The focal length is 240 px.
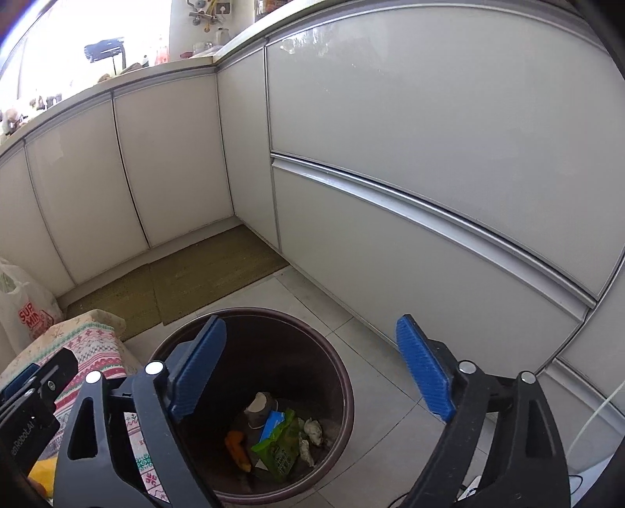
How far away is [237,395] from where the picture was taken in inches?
15.56

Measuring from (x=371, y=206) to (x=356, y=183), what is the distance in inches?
1.98

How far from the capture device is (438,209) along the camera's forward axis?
0.29 metres

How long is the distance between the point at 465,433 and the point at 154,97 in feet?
3.20

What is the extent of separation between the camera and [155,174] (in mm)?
703

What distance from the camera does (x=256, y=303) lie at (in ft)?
2.32

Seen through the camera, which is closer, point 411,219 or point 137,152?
point 411,219

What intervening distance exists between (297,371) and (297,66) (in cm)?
56.0

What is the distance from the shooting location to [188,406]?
65 mm

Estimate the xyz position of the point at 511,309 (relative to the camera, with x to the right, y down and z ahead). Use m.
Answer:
(0.272, 0.074, 0.240)

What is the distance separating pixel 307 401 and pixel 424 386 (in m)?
0.39

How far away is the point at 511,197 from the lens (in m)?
0.20

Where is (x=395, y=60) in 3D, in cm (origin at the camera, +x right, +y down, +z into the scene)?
(11.3, -26.4, 23.4)

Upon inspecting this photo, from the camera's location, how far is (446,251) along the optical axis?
0.31 metres

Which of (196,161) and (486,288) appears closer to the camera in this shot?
(486,288)

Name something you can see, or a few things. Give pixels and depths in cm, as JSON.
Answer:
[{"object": "blue packet", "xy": [274, 422], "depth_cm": 37.0}, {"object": "green wrapper", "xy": [279, 446], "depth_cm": 31.7}]

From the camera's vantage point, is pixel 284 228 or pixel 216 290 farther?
pixel 216 290

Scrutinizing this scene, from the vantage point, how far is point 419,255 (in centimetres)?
35.0
